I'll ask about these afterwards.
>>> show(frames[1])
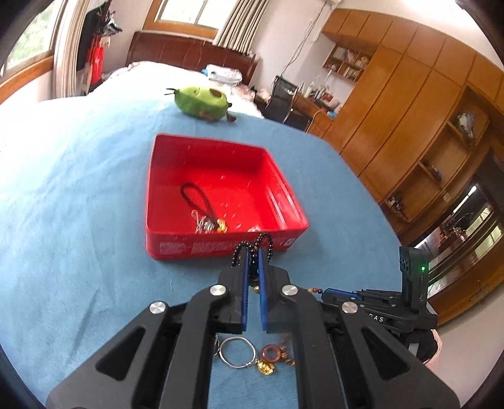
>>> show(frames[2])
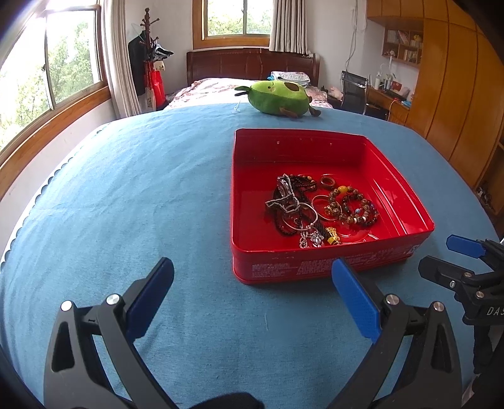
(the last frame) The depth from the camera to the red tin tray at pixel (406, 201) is 21.9 cm.
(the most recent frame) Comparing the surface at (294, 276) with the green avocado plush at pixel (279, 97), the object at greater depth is the green avocado plush at pixel (279, 97).
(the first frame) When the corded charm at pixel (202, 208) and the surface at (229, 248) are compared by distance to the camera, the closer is the surface at (229, 248).
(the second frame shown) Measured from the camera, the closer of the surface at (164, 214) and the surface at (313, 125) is the surface at (164, 214).
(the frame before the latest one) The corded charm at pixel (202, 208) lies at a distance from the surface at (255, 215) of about 10.3 cm.
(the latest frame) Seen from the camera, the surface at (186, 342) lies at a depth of 14.6 cm.
